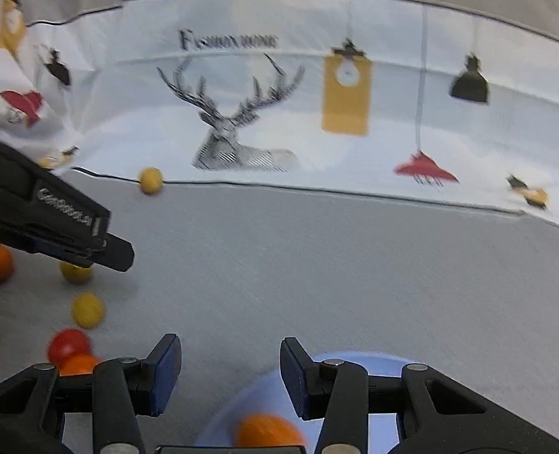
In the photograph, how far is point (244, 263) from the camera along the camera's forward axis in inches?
12.46

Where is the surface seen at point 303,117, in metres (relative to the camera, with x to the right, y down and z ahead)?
(0.033, -0.145, 0.482)

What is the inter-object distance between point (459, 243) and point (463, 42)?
0.879 ft

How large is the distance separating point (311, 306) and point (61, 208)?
0.667ft

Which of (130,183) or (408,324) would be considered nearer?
(408,324)

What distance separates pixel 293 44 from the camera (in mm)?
443

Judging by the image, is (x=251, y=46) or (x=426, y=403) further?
(x=251, y=46)

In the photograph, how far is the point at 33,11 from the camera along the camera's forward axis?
1.363ft

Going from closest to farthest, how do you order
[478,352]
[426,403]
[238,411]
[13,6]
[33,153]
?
[426,403] < [238,411] < [478,352] < [13,6] < [33,153]

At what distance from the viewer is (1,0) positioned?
298 mm

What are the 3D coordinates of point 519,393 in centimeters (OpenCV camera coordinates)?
(18.9, 12.0, 22.4)

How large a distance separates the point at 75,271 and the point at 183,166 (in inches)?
7.49

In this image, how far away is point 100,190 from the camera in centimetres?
38.4

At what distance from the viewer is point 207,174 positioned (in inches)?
16.23

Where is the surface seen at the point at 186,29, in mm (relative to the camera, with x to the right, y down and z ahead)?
(-113, -262, 433)

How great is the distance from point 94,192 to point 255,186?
0.590 feet

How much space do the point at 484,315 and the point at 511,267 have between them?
0.07m

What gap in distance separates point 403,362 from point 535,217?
0.923ft

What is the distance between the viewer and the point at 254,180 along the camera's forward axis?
0.40 m

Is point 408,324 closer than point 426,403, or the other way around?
point 426,403

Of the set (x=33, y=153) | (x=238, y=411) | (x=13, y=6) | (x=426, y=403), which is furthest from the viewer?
(x=33, y=153)

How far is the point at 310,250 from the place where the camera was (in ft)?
1.08

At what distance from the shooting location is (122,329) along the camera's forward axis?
261 millimetres
